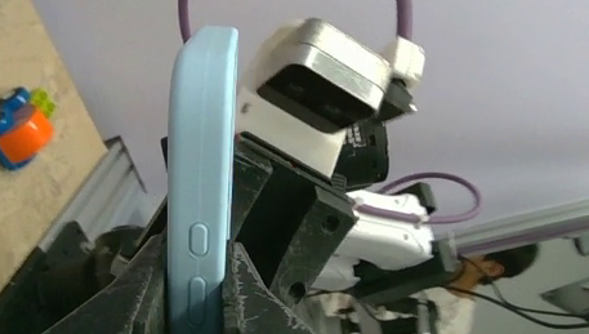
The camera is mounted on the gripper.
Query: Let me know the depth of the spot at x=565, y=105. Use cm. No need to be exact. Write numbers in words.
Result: Seventy-six centimetres
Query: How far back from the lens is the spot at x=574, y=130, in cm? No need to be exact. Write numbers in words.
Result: Seventy-seven centimetres
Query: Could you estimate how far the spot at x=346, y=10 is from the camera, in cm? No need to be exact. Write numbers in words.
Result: Seventy-one centimetres
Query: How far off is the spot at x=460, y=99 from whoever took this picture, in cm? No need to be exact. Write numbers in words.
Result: Seventy-six centimetres
